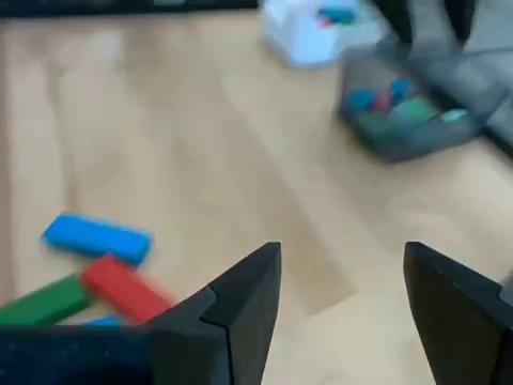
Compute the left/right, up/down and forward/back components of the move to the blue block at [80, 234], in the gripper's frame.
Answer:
19.4 cm to the left; 7.2 cm down; 15.1 cm forward
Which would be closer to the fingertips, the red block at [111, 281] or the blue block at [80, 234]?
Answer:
the red block
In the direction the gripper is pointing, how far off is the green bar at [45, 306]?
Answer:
9.8 cm
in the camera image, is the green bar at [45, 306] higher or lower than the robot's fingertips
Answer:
lower
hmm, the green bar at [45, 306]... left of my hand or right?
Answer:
left
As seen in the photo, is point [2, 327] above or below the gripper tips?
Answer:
below
